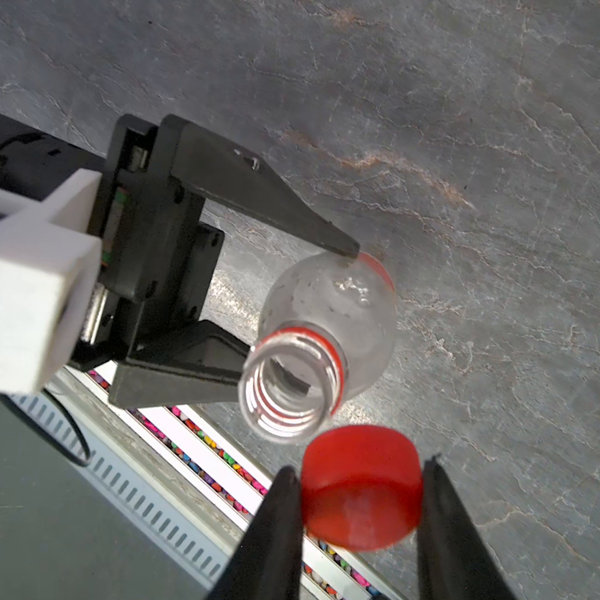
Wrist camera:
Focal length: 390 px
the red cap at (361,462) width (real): 0.03 metres.
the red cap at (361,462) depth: 0.09 metres.
